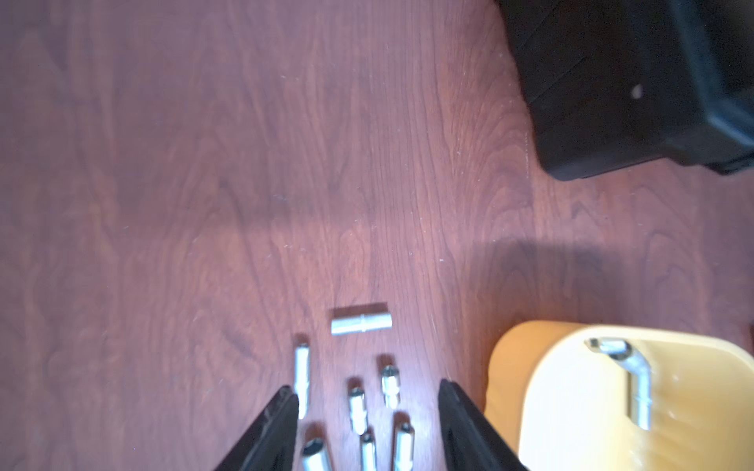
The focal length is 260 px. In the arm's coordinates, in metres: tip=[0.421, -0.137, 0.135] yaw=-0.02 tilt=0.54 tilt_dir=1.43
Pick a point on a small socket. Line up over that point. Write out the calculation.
Small socket: at (302, 350)
Spot straight below the gripper: (362, 320)
Gap right in the picture ≈ -0.046 m
Gap up in the picture ≈ -0.021 m
Picture right, in the arm's axes = (cos(yaw), sin(yaw)) = (cos(-0.02), sin(-0.02)) = (1.000, -0.020)
Picture up, in the arm's axes = (-sin(yaw), cos(yaw)) = (0.020, 1.000)
Move = gap right × picture right + gap up × picture up = -0.046 × (1.000, -0.020) + (-0.021) × (0.020, 1.000) = (-0.046, -0.020) m
New position = tip + move = (0.421, -0.137) + (-0.046, -0.020) = (0.375, -0.157) m
Distance to move = √((-0.046)² + (-0.020)²) = 0.050 m
Already lined up (within 0.02 m)? 0.050 ≥ 0.02, so no
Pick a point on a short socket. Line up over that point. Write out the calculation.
Short socket: at (391, 380)
Spot straight below the gripper: (362, 320)
Gap right in the picture ≈ 0.021 m
Gap up in the picture ≈ -0.042 m
Picture right, in the arm's axes = (cos(yaw), sin(yaw)) = (cos(-0.02), sin(-0.02)) = (1.000, -0.020)
Picture up, in the arm's axes = (-sin(yaw), cos(yaw)) = (0.020, 1.000)
Move = gap right × picture right + gap up × picture up = 0.021 × (1.000, -0.020) + (-0.042) × (0.020, 1.000) = (0.020, -0.042) m
New position = tip + move = (0.421, -0.137) + (0.020, -0.042) = (0.441, -0.179) m
Distance to move = √(0.020² + (-0.042)²) = 0.047 m
Already lined up (within 0.02 m)? 0.047 ≥ 0.02, so no
